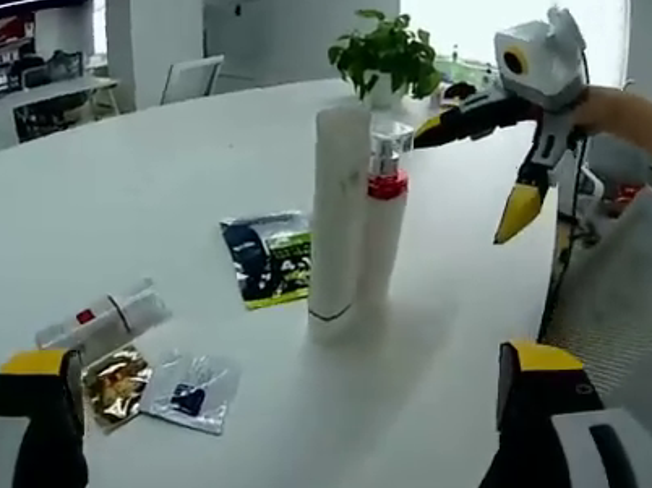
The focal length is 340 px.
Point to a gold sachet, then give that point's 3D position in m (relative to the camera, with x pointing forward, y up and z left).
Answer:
(112, 385), at (0.210, -0.116, 0.157)

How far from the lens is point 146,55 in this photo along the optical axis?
7.135ft

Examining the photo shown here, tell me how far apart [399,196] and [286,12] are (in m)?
3.090

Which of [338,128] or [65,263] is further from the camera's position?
[65,263]

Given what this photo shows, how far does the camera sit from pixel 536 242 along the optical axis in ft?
1.386

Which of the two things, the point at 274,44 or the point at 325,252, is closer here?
the point at 325,252

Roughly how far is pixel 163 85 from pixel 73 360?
2.995 meters

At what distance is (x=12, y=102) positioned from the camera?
1.387 m

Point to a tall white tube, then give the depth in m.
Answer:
[336, 213], 0.208 m

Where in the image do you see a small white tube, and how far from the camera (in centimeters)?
(102, 318), 23.4 centimeters

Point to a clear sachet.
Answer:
(187, 393)

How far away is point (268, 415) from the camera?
0.715ft

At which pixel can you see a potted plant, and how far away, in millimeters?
(390, 57), 908 millimeters

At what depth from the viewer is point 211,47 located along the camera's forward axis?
3.178 meters

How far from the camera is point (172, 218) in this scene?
42.1 cm

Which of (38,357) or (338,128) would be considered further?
(338,128)

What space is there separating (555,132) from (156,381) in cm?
37.1

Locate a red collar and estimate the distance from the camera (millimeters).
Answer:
(386, 187), 241 millimeters

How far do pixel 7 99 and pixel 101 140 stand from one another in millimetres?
2143

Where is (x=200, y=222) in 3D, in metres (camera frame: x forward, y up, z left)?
(0.415, 0.024, 0.159)

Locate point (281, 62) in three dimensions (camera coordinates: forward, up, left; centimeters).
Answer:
(283.3, 167.1, 39.3)

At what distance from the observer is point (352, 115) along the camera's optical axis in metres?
0.192

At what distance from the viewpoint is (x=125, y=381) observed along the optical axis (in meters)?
0.216
